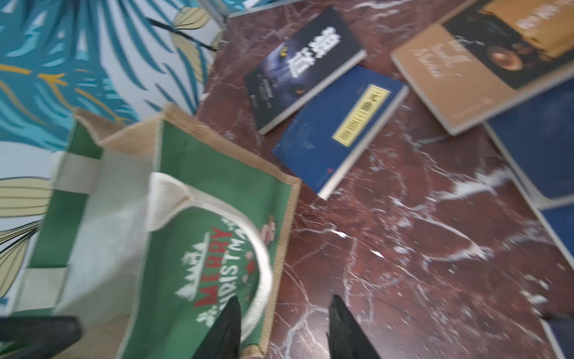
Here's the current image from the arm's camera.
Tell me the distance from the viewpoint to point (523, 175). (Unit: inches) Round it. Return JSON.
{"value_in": 9}

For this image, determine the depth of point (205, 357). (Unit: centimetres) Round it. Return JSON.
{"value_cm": 6}

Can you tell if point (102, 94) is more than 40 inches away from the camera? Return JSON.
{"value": false}

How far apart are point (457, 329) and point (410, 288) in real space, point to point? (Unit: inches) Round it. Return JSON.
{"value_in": 2}

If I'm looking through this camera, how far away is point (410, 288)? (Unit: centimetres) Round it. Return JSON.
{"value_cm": 26}

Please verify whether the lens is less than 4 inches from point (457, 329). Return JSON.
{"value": false}

